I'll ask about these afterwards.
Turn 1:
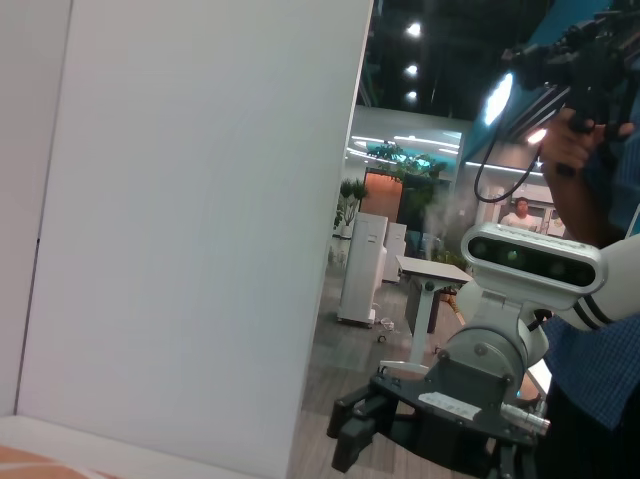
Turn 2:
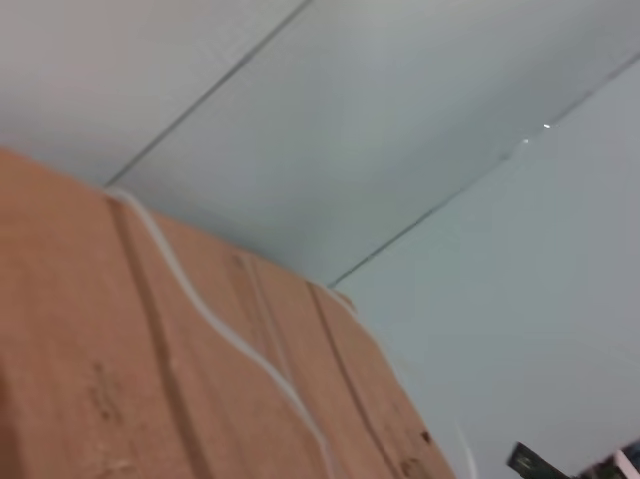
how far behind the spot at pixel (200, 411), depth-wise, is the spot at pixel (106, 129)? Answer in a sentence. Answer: The difference in camera distance, the spot at pixel (106, 129) minus the spot at pixel (200, 411), is 0.38 meters.
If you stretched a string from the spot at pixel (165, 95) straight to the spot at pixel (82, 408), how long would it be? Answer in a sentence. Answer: The segment joining the spot at pixel (165, 95) and the spot at pixel (82, 408) has a length of 0.49 meters.
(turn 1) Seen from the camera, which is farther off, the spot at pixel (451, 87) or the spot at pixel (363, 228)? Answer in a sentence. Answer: For the spot at pixel (451, 87) versus the spot at pixel (363, 228), the deeper object is the spot at pixel (451, 87).
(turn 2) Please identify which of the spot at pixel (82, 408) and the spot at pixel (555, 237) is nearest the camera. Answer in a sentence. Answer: Looking at the spot at pixel (82, 408) and the spot at pixel (555, 237), the camera sits closer to the spot at pixel (82, 408).
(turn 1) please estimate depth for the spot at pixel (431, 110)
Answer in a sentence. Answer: Looking through the camera, the spot at pixel (431, 110) is about 5.53 meters away.
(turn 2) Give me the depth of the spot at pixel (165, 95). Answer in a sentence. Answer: The distance between the lens and the spot at pixel (165, 95) is 0.66 meters.
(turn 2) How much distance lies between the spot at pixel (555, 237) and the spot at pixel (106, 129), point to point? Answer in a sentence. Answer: Taking depth into account, the spot at pixel (555, 237) and the spot at pixel (106, 129) are 0.56 meters apart.
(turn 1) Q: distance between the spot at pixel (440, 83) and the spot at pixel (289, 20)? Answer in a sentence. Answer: From the spot at pixel (440, 83) to the spot at pixel (289, 20) it is 5.06 meters.
